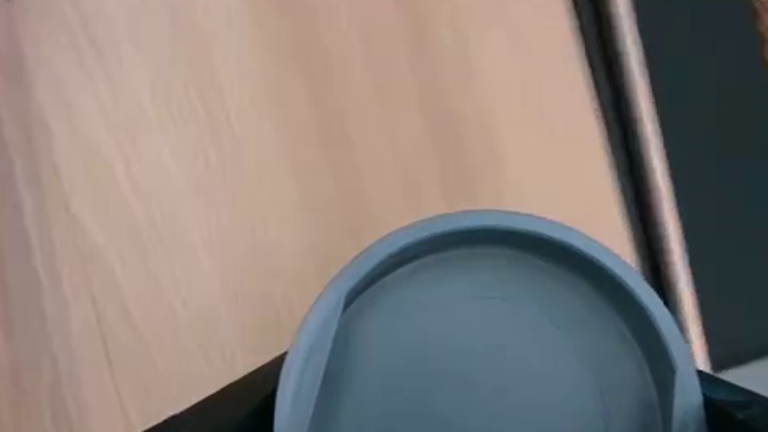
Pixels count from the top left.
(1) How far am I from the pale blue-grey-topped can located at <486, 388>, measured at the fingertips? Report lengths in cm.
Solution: 2.3 cm
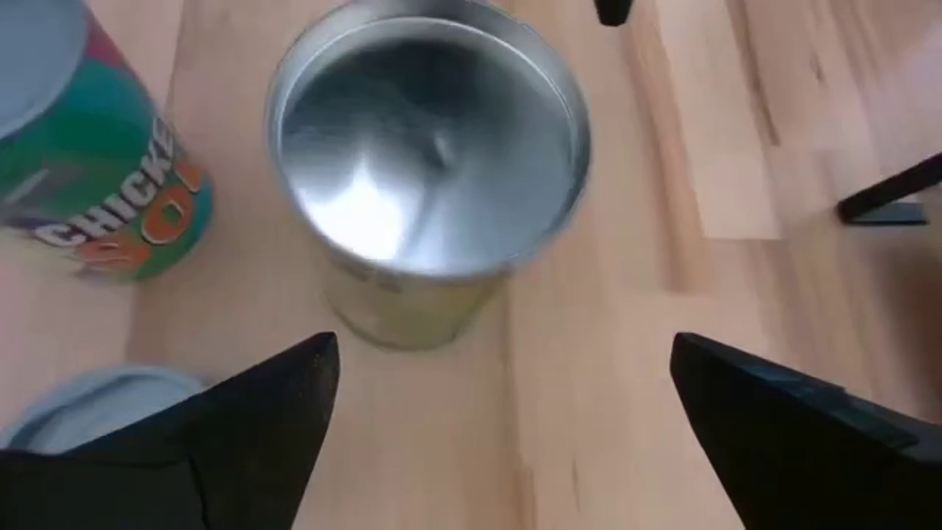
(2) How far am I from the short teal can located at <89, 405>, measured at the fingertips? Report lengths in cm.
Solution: 11.8 cm
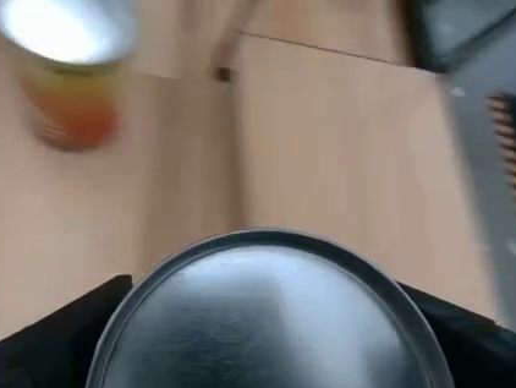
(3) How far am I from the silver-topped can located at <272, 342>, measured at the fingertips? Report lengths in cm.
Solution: 3.1 cm
